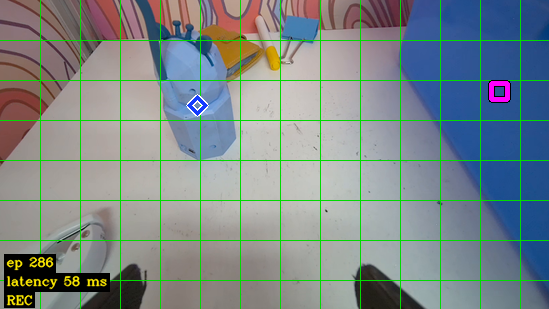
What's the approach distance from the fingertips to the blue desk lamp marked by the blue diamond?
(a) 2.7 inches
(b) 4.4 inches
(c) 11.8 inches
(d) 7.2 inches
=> (b) 4.4 inches
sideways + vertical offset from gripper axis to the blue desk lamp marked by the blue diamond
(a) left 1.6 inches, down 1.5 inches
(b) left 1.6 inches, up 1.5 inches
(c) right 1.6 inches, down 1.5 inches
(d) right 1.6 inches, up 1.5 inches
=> (b) left 1.6 inches, up 1.5 inches
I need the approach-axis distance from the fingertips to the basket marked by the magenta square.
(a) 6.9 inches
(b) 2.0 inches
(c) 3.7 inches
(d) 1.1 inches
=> (c) 3.7 inches
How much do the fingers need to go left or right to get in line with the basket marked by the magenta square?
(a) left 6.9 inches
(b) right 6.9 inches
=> (b) right 6.9 inches
